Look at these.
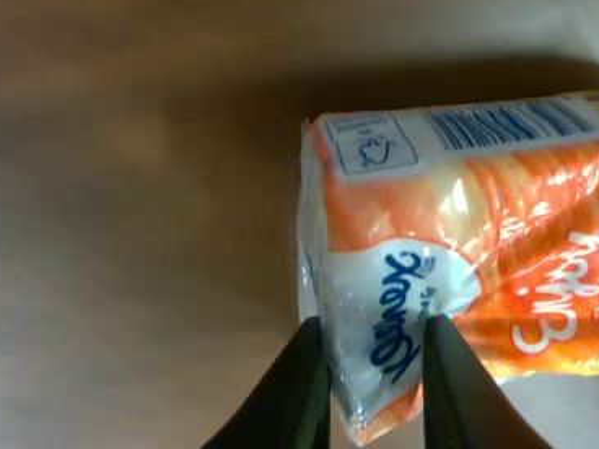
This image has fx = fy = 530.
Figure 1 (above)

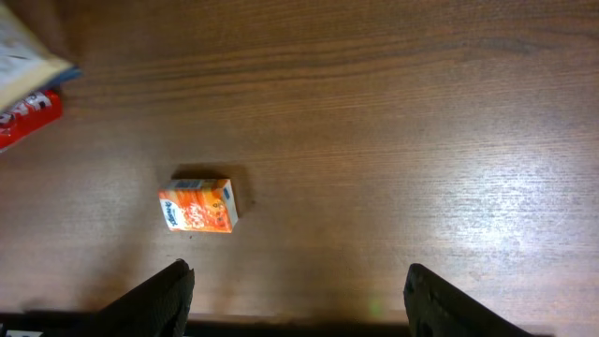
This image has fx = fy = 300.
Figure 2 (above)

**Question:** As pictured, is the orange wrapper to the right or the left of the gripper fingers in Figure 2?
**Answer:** left

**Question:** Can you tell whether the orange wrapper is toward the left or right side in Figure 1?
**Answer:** right

